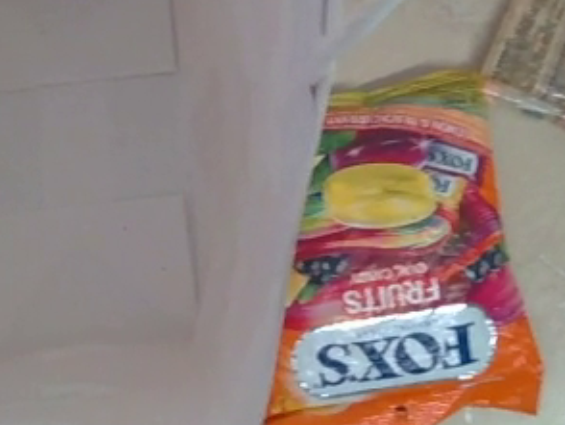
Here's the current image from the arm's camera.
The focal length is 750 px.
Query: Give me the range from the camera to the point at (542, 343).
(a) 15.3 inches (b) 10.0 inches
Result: (a) 15.3 inches
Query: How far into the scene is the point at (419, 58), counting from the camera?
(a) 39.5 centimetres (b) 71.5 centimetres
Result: (a) 39.5 centimetres
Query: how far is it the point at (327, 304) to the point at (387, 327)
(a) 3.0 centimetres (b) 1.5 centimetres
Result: (a) 3.0 centimetres
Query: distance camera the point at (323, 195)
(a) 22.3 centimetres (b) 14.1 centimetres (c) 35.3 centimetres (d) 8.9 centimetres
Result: (c) 35.3 centimetres
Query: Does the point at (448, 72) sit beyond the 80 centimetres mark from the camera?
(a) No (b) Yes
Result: (a) No
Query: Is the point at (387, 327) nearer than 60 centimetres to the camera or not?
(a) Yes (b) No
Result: (a) Yes
